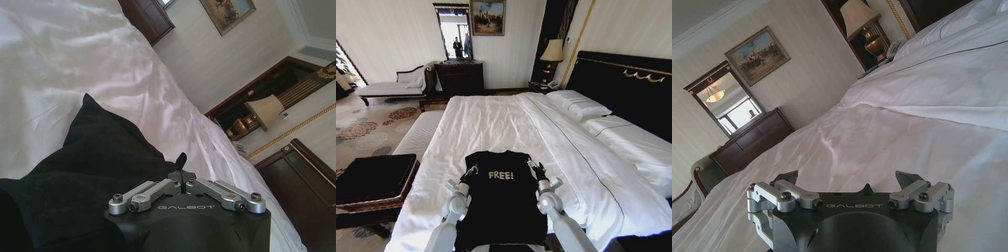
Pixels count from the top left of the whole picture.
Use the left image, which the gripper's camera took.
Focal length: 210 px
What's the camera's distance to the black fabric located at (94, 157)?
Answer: 24.7cm
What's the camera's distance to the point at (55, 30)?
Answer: 39.3cm
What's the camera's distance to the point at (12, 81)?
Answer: 23.3cm
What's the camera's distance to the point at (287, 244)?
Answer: 78.2cm
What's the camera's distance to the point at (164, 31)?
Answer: 269.3cm
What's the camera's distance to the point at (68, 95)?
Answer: 30.7cm
